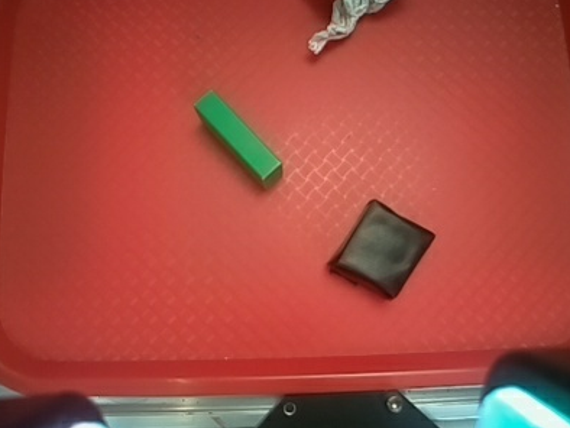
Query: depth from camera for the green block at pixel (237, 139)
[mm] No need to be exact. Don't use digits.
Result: two hundred eighty-nine millimetres
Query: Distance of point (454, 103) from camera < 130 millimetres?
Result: no
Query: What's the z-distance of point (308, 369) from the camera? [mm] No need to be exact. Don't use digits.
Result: two hundred eighty-one millimetres
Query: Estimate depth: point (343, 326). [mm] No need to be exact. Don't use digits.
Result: two hundred ninety-one millimetres
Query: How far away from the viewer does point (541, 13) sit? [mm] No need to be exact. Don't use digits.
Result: three hundred twenty millimetres
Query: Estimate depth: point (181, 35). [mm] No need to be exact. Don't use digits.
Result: three hundred twenty-one millimetres
